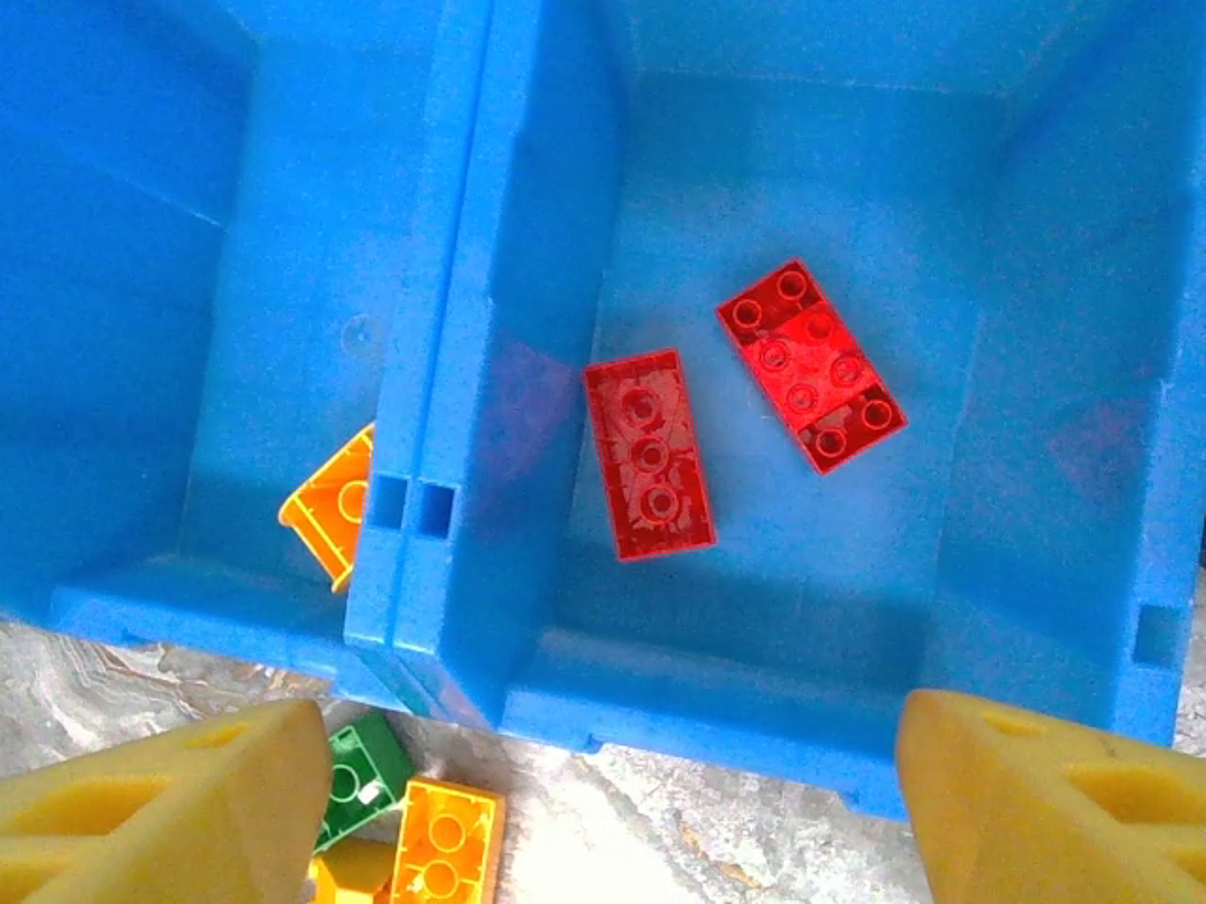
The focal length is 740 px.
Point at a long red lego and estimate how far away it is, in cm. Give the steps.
Position in the image: (651, 462)
Endpoints: (630, 359), (669, 553)
Size in the image = sqrt((669 - 630)**2 + (553 - 359)**2) = 198 px
Real size ~ 6.4 cm
Depth = focal length * real size / size in the image = 740 * 6.4 / 198 = 23.9 cm
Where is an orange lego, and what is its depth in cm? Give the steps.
Position in the image: (449, 839)
Endpoints: (400, 839), (497, 854)
Size in the image = sqrt((497 - 400)**2 + (854 - 839)**2) = 98 px
Real size ~ 3.4 cm
Depth = focal length * real size / size in the image = 740 * 3.4 / 98 = 25.7 cm
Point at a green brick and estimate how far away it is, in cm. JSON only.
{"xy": [370, 763], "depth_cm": 25.6}
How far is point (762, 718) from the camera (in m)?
0.21
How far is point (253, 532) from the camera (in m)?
0.28
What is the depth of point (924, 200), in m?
0.25
